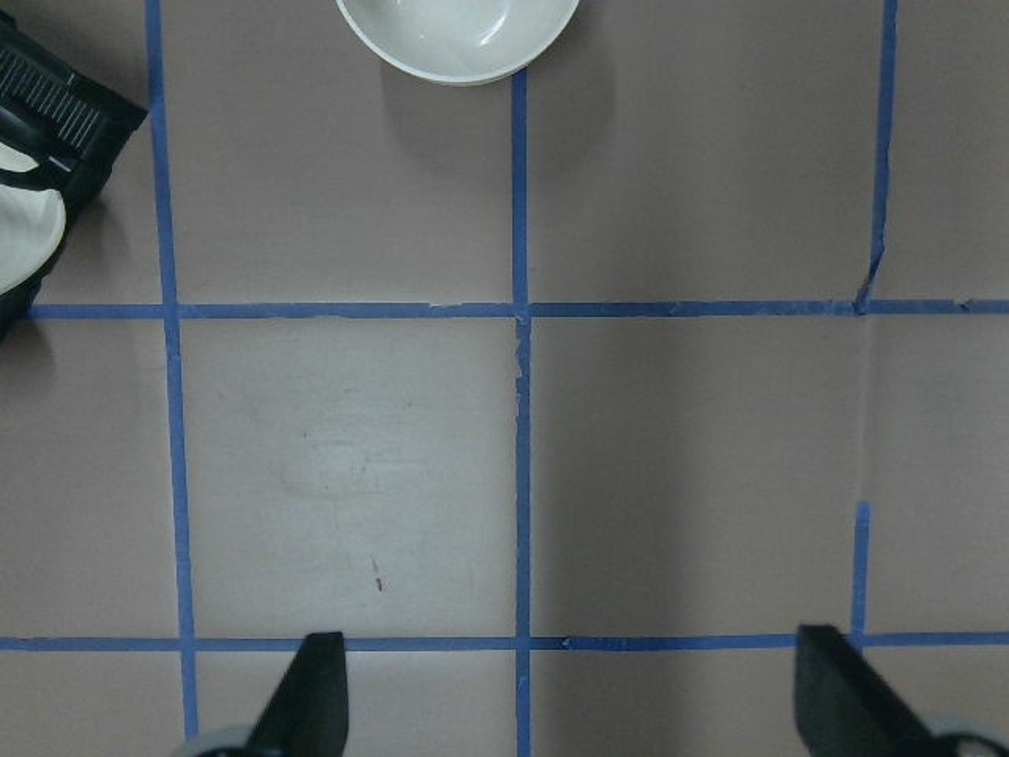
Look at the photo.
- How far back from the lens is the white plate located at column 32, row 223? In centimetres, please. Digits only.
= 45.0
